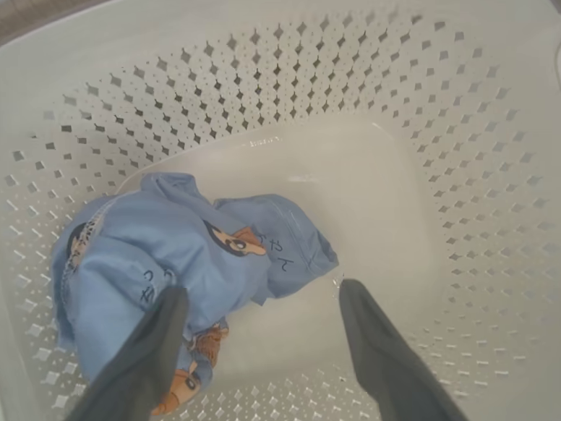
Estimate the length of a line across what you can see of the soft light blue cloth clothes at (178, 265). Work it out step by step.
Real span ≈ 14.5 cm
Edges: (78, 359), (252, 196)
Apparent span = √((252 - 78)² + (359 - 196)²) = 238 px
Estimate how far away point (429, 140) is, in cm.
25.2
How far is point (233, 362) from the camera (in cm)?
28.0
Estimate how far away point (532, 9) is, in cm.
15.4
